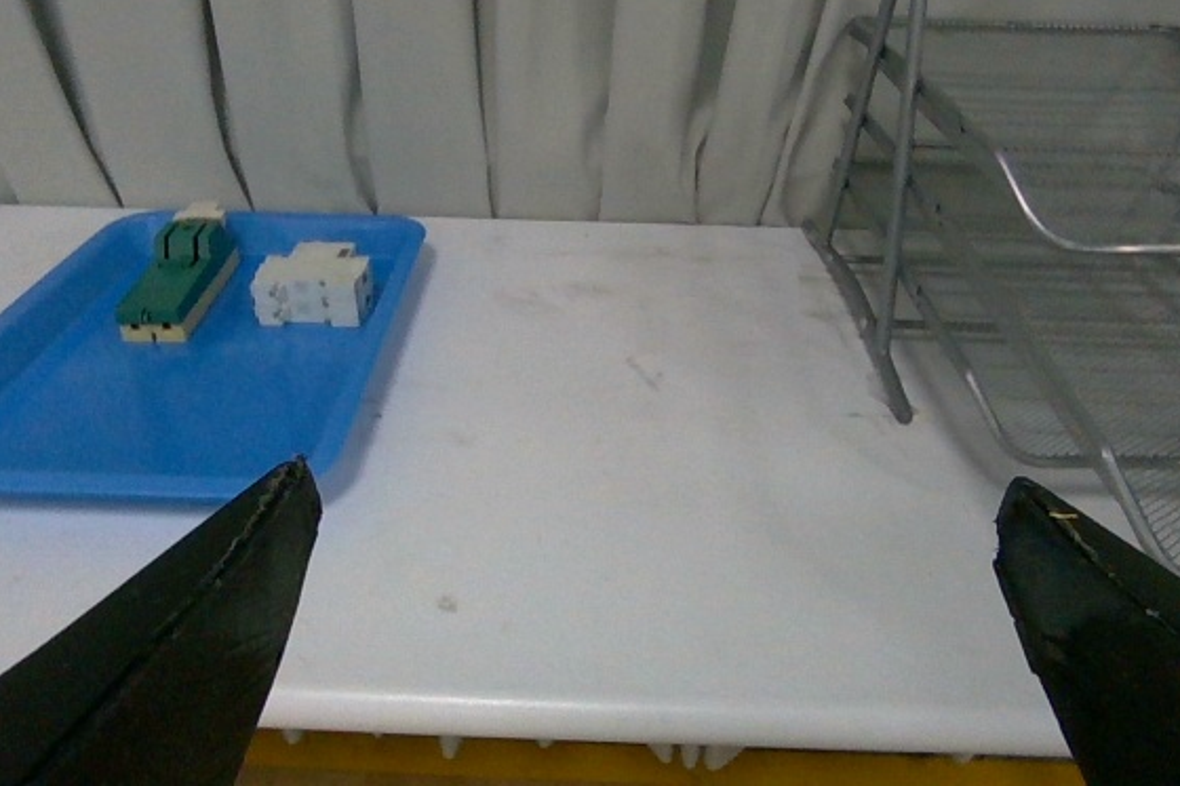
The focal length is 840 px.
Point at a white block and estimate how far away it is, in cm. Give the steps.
Position in the image: (312, 287)
Opposite edges: (251, 285), (371, 285)
Apparent size = 371 - 251 = 120 px
Actual size ~ 8.3 cm
Depth = focal length * actual size / apparent size = 840 * 8.3 / 120 = 58.1 cm
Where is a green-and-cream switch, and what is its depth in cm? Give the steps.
Position in the image: (171, 283)
Opposite edges: (150, 263), (214, 301)
Apparent size = sqrt((214 - 150)**2 + (301 - 263)**2) = 74 px
Actual size ~ 5.6 cm
Depth = focal length * actual size / apparent size = 840 * 5.6 / 74 = 63.6 cm
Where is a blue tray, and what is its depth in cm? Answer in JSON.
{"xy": [87, 405], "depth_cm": 52.8}
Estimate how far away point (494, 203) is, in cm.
75.5
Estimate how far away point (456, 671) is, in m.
0.371
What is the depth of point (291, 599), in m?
0.093
